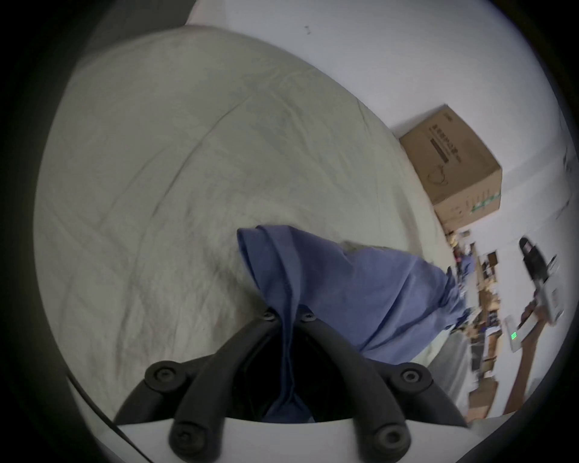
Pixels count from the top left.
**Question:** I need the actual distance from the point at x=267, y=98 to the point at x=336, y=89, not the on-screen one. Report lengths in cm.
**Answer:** Straight line: 52.0 centimeters.

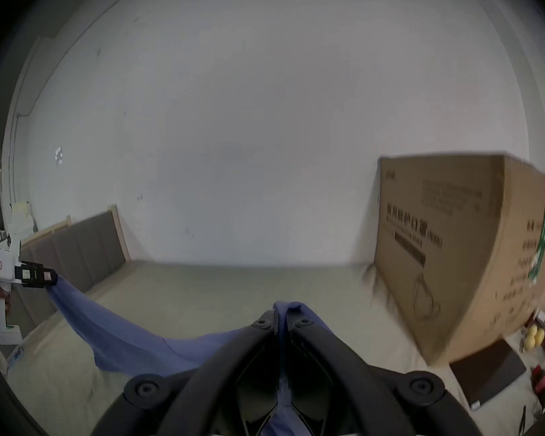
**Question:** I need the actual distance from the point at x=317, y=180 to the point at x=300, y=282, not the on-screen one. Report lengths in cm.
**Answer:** Straight line: 42.8 centimeters.

